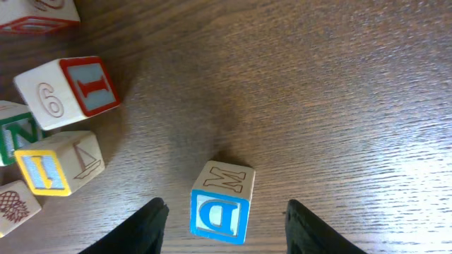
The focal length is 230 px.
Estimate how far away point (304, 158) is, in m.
0.128
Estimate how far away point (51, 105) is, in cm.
11.3
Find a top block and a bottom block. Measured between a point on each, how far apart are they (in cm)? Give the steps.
Top block: pixel (66, 89), depth ≈ 10.7 cm
Bottom block: pixel (19, 204), depth ≈ 17.5 cm
Gap in the image plane ≈ 11.4 cm
Depth gap = 17.5 − 10.7 = 6.8 cm
Total distance = √(gap in the image plane² + depth gap²) = √(11.4² + 6.8²) = 13.3 cm
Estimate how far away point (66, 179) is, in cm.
12.9
